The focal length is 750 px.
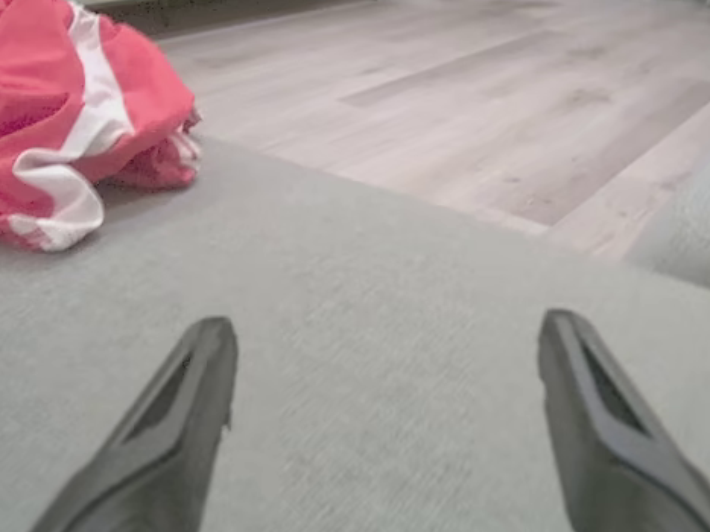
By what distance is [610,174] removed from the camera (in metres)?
1.520

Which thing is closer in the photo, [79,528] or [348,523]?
[79,528]

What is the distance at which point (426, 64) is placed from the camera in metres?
2.225

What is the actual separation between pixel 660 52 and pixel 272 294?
98.20 inches

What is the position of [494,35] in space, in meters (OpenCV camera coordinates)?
(0.496, -0.817, 2.644)

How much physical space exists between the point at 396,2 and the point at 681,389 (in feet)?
9.984

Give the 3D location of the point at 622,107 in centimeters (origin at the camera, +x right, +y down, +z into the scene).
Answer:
(69.5, -41.3, 192.4)

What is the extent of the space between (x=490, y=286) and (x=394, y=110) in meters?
1.541

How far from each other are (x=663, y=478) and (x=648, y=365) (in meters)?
0.242

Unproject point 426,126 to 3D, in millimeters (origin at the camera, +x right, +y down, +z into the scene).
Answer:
(168, -326, 1751)

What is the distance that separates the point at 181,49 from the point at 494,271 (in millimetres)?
2091

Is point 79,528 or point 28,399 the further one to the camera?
point 28,399

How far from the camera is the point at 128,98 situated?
43.4 centimetres

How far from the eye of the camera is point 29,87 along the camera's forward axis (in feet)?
1.313

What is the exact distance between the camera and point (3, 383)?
0.283 m

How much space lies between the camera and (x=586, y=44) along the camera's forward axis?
2.562 m

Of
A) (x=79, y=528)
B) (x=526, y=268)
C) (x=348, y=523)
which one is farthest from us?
(x=526, y=268)

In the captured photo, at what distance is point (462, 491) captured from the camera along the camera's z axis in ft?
0.763

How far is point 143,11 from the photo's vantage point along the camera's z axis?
2.659 metres

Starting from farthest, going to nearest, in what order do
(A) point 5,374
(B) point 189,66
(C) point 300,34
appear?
(C) point 300,34 > (B) point 189,66 > (A) point 5,374

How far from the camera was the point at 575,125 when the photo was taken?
1.780 metres

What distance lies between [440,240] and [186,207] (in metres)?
0.144

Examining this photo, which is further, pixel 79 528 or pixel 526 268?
pixel 526 268
